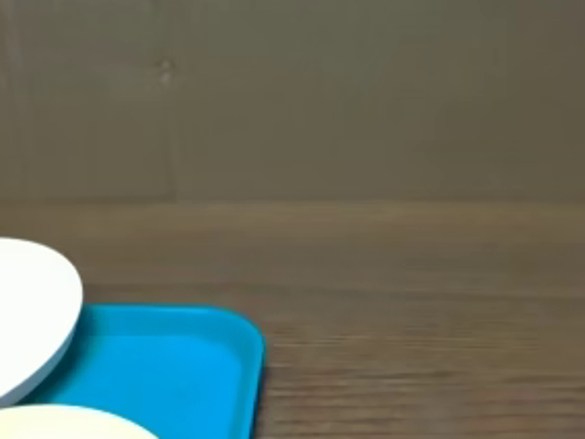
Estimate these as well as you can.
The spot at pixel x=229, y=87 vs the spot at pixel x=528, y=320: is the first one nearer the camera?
No

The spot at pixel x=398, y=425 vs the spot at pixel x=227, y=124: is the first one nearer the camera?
Yes

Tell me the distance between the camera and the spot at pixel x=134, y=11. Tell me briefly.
Somewhere near 59.0 centimetres.

